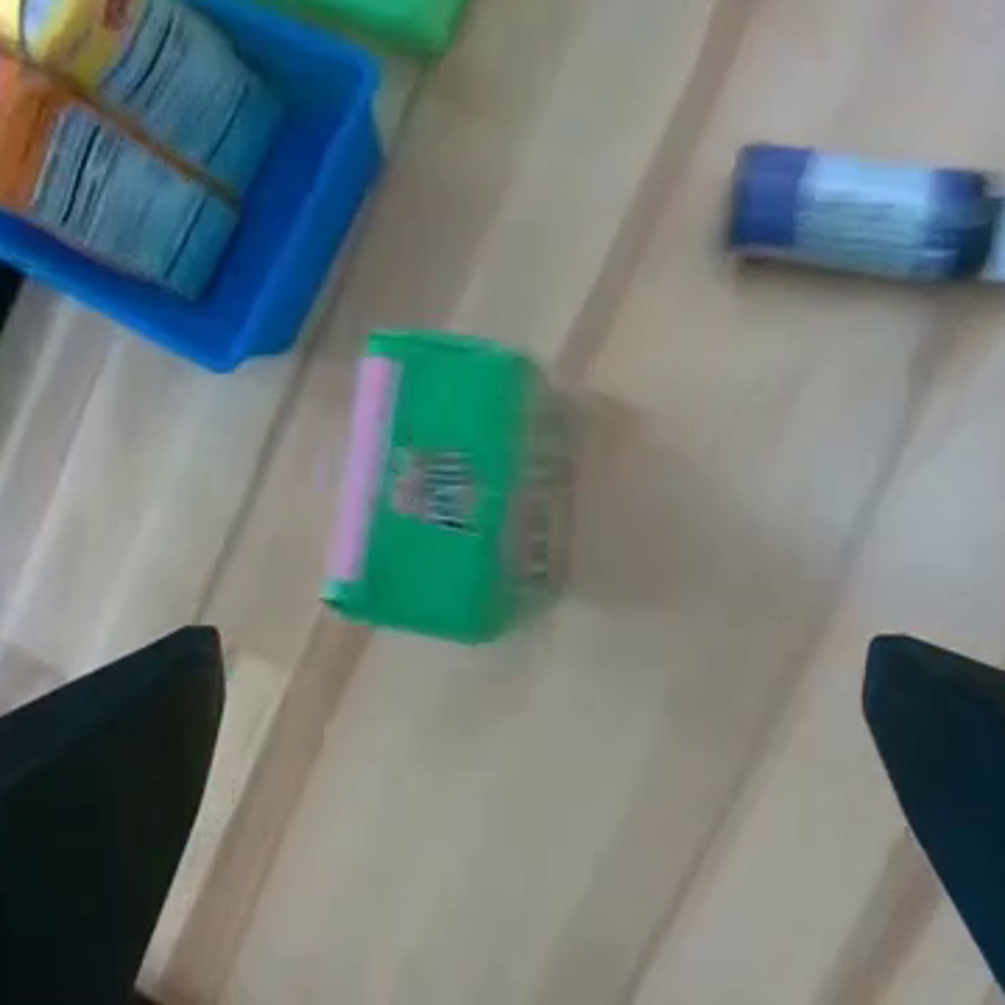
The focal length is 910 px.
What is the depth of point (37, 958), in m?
0.070
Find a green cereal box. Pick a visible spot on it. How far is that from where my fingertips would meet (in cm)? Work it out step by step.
Where the fingertips would meet: at (549, 669), depth ≈ 11.0 cm
Green cereal box: at (445, 523), depth ≈ 21.7 cm
Ahead = object depth - fingertip depth = 21.7 - 11.0 = 10.7 cm
Right of the fingertips ≈ -1.5 cm
Down from the fingertips ≈ -1.6 cm
Straight-line distance = √(ahead² + right² + down²) = √(10.7² + (-1.5)² + (-1.6)²) = 10.9 cm
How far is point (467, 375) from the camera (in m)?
0.216
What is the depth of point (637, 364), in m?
0.325
